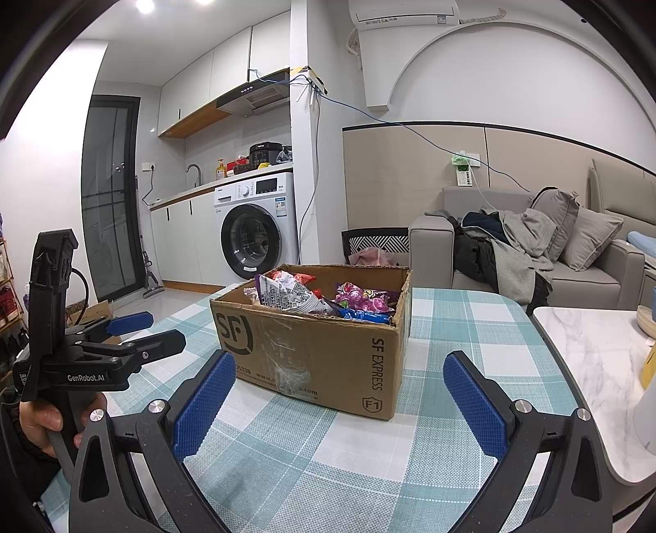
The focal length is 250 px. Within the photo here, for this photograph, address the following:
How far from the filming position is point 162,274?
2.290 metres

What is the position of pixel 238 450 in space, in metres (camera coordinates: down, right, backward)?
(0.150, -0.091, -0.175)

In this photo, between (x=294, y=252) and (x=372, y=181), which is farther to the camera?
(x=372, y=181)

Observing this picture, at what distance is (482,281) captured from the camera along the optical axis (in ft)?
3.046

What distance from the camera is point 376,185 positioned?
5.770 ft

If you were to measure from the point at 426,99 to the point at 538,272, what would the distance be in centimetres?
146.4

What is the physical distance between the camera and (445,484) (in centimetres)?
13.1

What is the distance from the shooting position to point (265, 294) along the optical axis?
0.745 feet

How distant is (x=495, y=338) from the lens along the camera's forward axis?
314mm

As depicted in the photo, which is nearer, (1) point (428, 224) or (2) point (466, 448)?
(2) point (466, 448)

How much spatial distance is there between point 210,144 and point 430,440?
117.36 inches

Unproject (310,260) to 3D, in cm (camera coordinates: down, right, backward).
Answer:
(-13.8, -17.5, -149.8)

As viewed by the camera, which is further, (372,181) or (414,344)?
(372,181)

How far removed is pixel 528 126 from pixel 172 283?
3.548 m

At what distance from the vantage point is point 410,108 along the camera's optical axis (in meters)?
1.502

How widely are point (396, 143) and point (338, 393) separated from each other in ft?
6.020

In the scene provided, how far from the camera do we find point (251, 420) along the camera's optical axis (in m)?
0.214

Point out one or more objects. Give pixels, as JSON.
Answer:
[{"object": "packets", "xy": [290, 294]}, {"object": "marble side table", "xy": [595, 369]}, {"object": "grey sofa", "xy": [577, 280]}]
